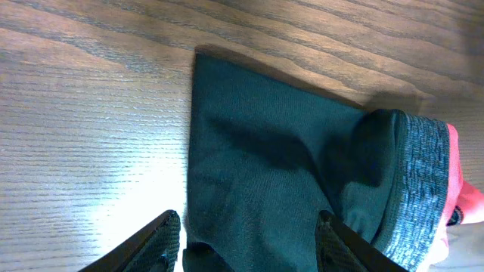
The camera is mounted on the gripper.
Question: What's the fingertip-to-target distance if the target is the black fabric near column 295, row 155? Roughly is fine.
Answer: 11 cm

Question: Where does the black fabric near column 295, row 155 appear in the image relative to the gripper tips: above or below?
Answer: above

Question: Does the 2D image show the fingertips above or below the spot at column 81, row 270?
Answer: above

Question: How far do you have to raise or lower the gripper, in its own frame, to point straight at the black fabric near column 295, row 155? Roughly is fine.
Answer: down by 3 cm

